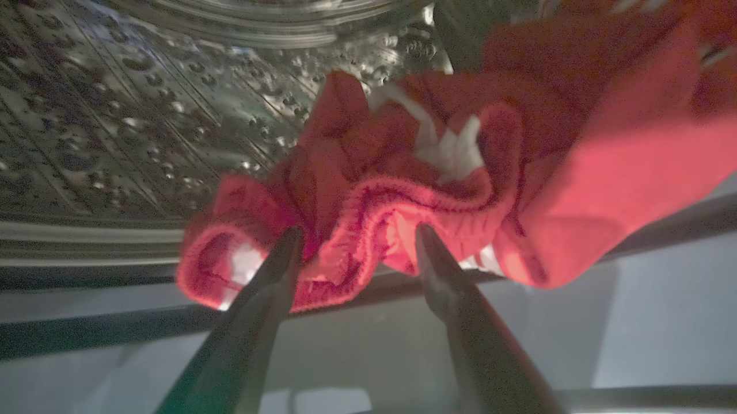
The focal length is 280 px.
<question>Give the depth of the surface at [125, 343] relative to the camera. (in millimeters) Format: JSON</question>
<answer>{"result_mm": 145}</answer>
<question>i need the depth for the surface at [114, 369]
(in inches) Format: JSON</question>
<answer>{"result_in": 5.4}</answer>
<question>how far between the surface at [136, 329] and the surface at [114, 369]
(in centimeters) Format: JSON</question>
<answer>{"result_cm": 2.1}</answer>
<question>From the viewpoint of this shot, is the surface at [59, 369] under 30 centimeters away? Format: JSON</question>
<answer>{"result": true}</answer>
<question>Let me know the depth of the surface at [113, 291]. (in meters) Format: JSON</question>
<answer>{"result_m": 0.150}</answer>
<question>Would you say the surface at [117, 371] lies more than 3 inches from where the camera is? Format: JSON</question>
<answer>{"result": true}</answer>
